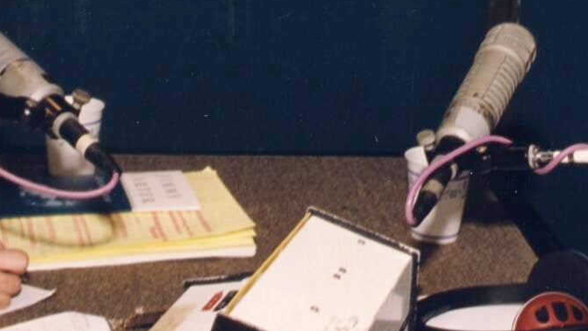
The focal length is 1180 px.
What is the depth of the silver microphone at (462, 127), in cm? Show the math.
Edges: (525, 26), (413, 217)
Real size across the view ≈ 27.8 cm
Size in pixels = √((525 - 413)² + (217 - 26)²) = 221 px
Depth = focal length · real size / size in pixels = 1180 · 27.8 / 221 = 148.4 cm
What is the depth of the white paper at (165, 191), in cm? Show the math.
Edges: (124, 191), (194, 190)
Real size across the view ≈ 10.7 cm
Size in pixels = √((194 - 124)² + (191 - 190)²) = 70 px
Depth = focal length · real size / size in pixels = 1180 · 10.7 / 70 = 180.4 cm
